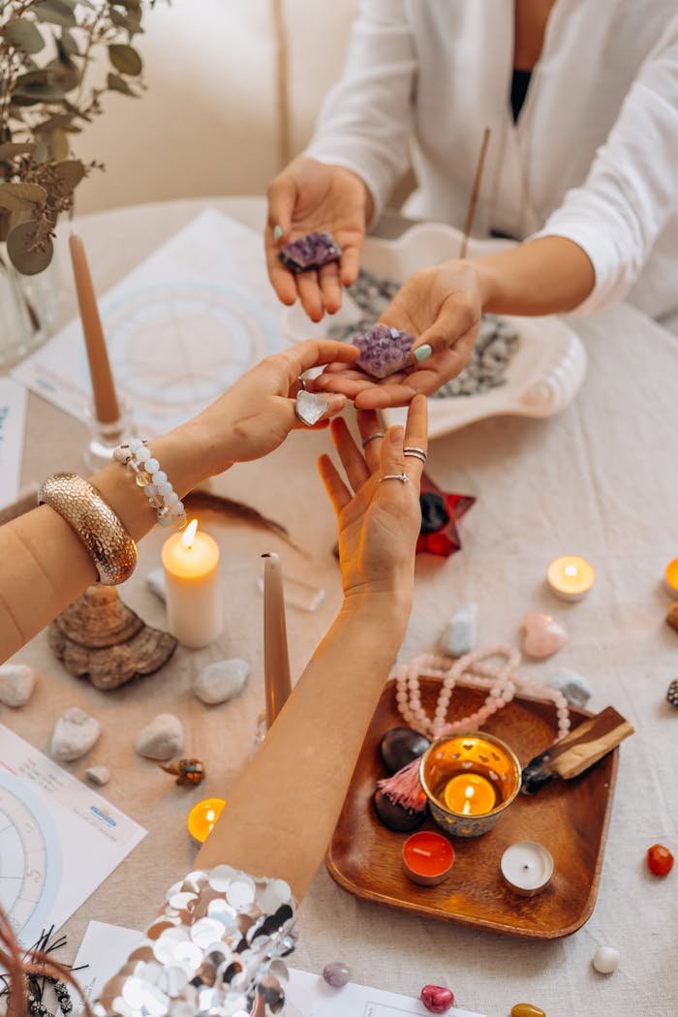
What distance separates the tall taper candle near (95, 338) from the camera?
roughly 56.3 inches

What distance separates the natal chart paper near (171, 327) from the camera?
roughly 66.9 inches

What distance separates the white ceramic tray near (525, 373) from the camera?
roughly 62.7 inches

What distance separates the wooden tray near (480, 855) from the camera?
roughly 48.3 inches

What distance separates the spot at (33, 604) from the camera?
roughly 46.4 inches

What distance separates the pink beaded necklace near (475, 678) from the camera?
roughly 52.3 inches

